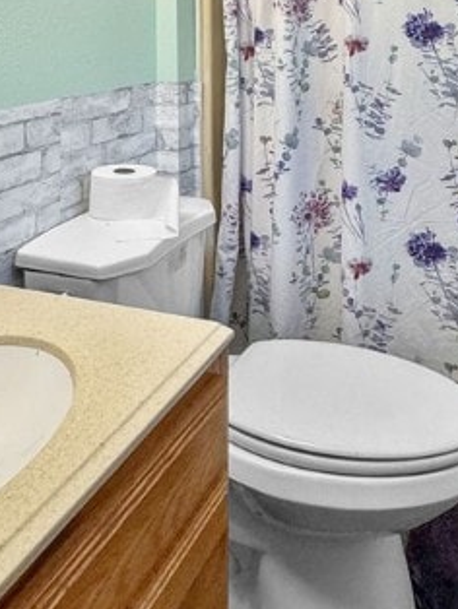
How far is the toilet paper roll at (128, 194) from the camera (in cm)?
157.1
